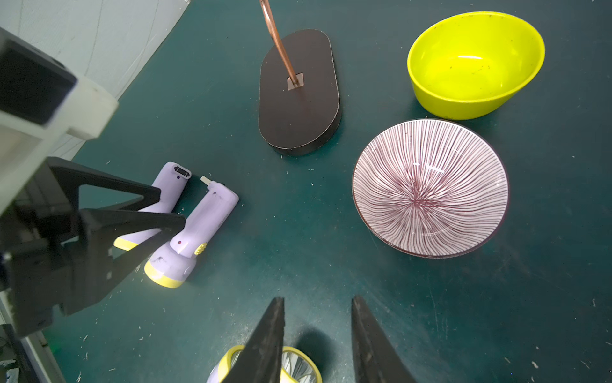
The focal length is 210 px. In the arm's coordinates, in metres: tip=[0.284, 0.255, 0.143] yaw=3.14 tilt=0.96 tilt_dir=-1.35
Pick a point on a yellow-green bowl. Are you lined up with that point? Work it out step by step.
Yellow-green bowl: at (477, 56)
Going straight down, the gripper lands at: (355, 306)
Offset right in the picture ≈ 0.168 m
Offset up in the picture ≈ 0.251 m
Picture right, in the arm's axes = (cos(yaw), sin(yaw)) = (cos(3.14), sin(3.14)) = (-1.000, 0.002)
Picture up, in the arm's axes = (-sin(yaw), cos(yaw)) = (-0.002, -1.000)
Move = offset right · picture right + offset up · picture up = 0.168 · (-1.000, 0.002) + 0.251 · (-0.002, -1.000) = (-0.169, -0.251) m
Goal = tip + move = (0.284, 0.255) + (-0.169, -0.251) = (0.115, 0.004) m
Distance to move = √((-0.169)² + (-0.251)²) = 0.303 m
Lined up (within 0.02 m)? 0.303 ≥ 0.02, so no
